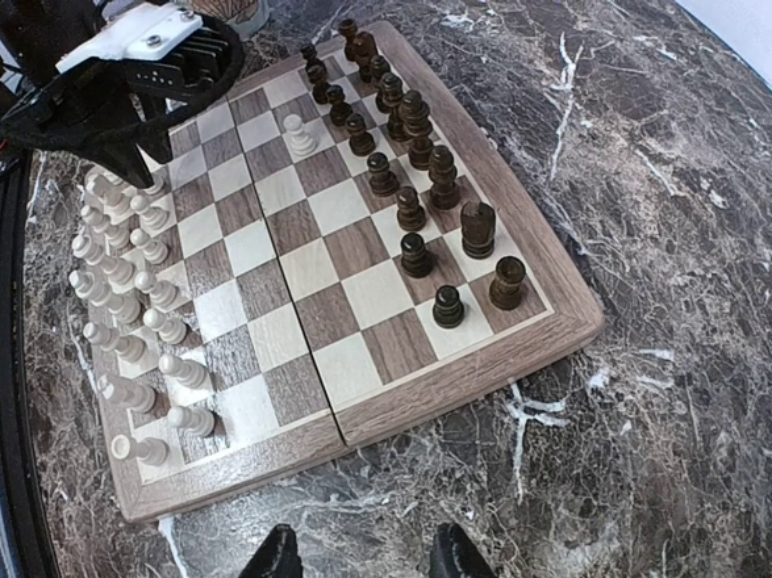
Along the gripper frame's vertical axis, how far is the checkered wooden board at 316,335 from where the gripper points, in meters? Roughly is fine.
down by 0.02 metres

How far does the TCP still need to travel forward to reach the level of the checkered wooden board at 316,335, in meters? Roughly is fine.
0.14 metres

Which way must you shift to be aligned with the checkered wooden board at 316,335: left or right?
left

